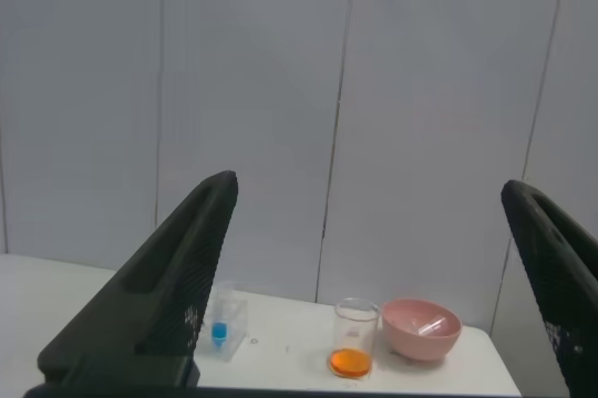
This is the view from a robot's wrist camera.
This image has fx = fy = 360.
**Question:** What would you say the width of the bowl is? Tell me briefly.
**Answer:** 14 cm, roughly.

